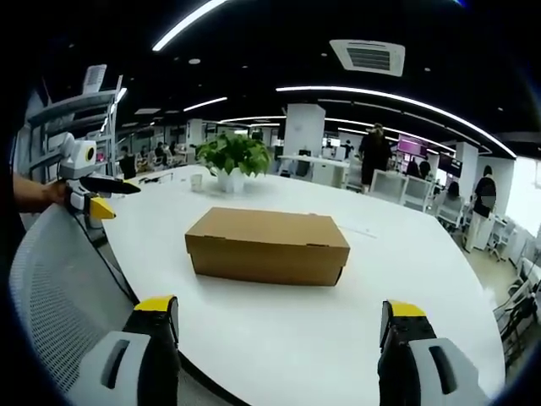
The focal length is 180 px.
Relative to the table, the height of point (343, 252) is 9 centimeters.
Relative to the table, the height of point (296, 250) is 9 centimeters.
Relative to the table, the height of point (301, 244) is 10 centimeters.
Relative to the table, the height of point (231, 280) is 0 centimeters.
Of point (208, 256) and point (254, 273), point (254, 273) is lower.
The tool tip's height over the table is 15 centimeters.
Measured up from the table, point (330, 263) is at 6 centimeters.
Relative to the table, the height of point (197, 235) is 10 centimeters.
